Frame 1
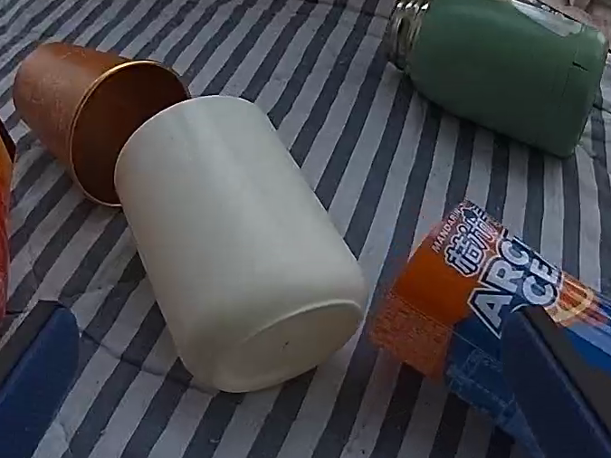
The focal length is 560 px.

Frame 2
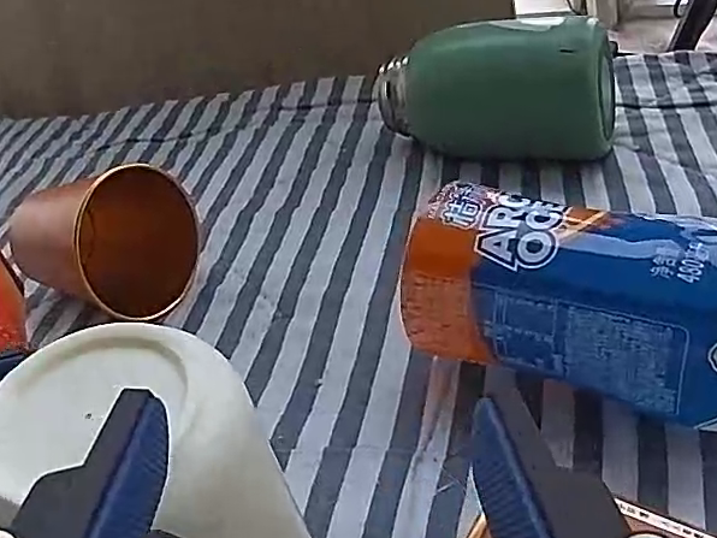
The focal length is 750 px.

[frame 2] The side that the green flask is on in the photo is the right.
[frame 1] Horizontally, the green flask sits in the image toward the right.
